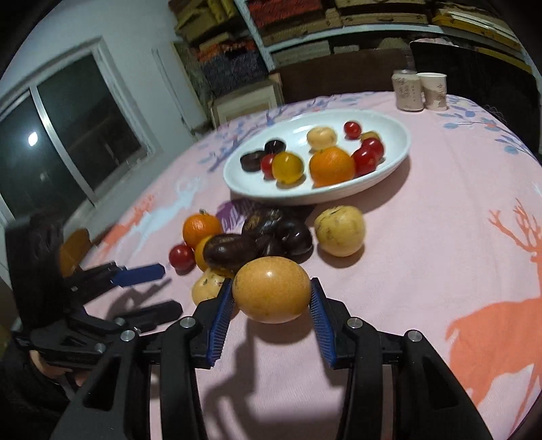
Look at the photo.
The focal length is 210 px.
Range to the point at (x=133, y=272)? A rough figure will do. 18 cm.
Looking at this photo, is the plate at (x=400, y=135) farther from the camera than the point at (x=322, y=229)? Yes.
Would you say the point at (x=187, y=108) or the point at (x=288, y=145) is farther from the camera? The point at (x=187, y=108).
For the point at (x=235, y=238) and the point at (x=290, y=130), which is farther from the camera? The point at (x=290, y=130).
How far from the point at (x=290, y=130) is the plate at (x=400, y=135)? A rough figure will do. 20 cm.
Find the depth of the point at (x=220, y=177). A rough figure will do. 35 cm.
Length of the straight line joining the point at (x=288, y=145) and the point at (x=322, y=229)? A rough figure will do. 23 cm.
